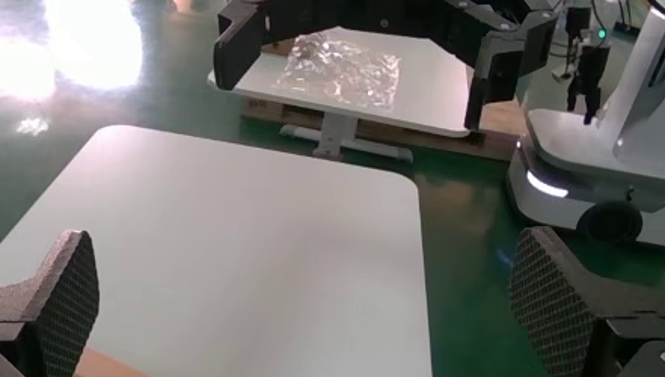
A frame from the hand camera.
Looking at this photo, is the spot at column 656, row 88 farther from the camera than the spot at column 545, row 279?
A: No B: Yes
B
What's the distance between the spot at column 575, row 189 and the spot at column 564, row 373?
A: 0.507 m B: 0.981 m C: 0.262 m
A
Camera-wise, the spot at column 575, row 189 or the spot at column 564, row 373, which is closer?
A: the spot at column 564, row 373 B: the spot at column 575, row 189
A
